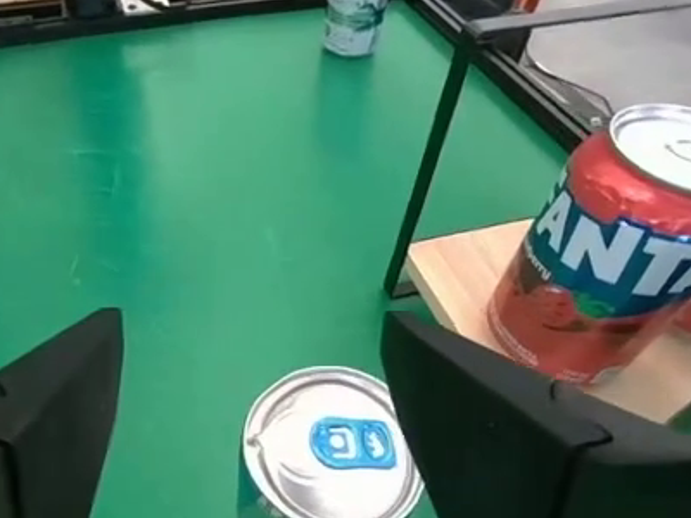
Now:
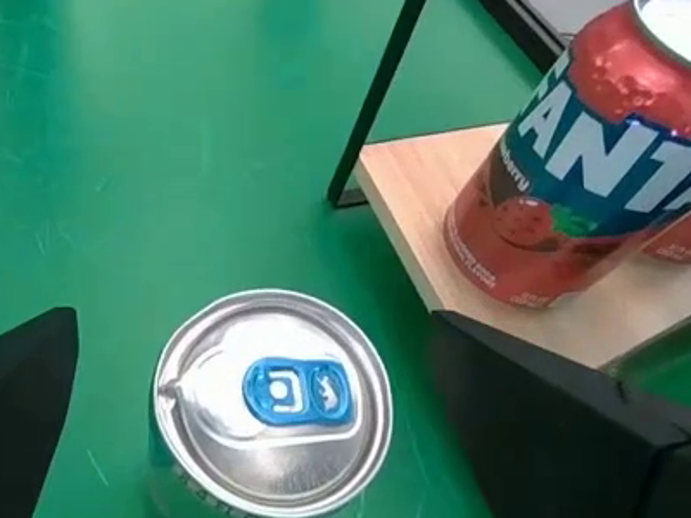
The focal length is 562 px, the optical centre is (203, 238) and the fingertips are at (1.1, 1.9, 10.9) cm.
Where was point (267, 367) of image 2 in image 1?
[327, 424]
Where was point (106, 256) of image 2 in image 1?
[191, 343]
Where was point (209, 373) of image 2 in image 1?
[284, 429]
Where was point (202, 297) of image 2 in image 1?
[274, 374]
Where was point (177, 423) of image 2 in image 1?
[261, 465]
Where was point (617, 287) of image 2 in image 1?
[661, 362]
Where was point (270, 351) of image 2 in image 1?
[329, 412]
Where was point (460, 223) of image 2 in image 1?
[500, 309]
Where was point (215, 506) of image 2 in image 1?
out of view
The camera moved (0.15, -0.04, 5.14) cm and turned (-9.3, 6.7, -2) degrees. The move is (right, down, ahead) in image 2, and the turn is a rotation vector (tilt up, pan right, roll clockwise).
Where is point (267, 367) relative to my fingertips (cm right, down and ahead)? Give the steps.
In image 1: (327, 424)
Lens distortion: small
Without the rotation = (327, 424) rotated by (9.3, -6.7, 2) degrees = (251, 328)
Parallax in y = 328 - 367 = -39 px
Pixels from centre = 328 - 238 = 90 px
Depth = (focal length * move down - pixels from centre * move ahead) / parallax = (562 * (-0.04) - 90 * 5.14) / (-39) = (-22.48 - 462.6) / (-39) = -485.08 / (-39) = 12.4 cm
Right of the camera = (x - centre x) * depth / focal length = (267 - 203) * 12.4 / 562 = 1.4 cm
Down from the camera = (y - centre y) * depth / focal length = (367 - 238) * 12.4 / 562 = 2.8 cm
Offset = (right, down, depth) - fingertips = (1.4, 2.8, 12.4) - (1.1, 1.9, 10.9) = (0.3, 0.9, 1.5) cm
Between the fingers? maybe
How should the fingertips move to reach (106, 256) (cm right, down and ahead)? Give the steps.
In image 1: (191, 343)
Lens distortion: small
Without the rotation = (191, 343) rotated by (9.3, -6.7, 2) degrees = (123, 249)
Parallax in x = 123 - 106 = 17 px
Pixels from centre = 123 - 203 = -80 px
Depth = (focal length * move right - pixels from centre * move ahead) / parallax = (562 * 0.15 - (-80) * 5.14) / 17 = (84.3 - (-411.2)) / 17 = 495.5 / 17 = 29.1 cm
Right of the camera = (x - centre x) * depth / focal length = (106 - 203) * 29.1 / 562 = -5.0 cm
Down from the camera = (y - centre y) * depth / focal length = (256 - 238) * 29.1 / 562 = 0.9 cm
Offset = (right, down, depth) - fingertips = (-5.0, 0.9, 29.1) - (1.1, 1.9, 10.9) = (-6.1, -1.0, 18.2) cm
Between the fingers? no
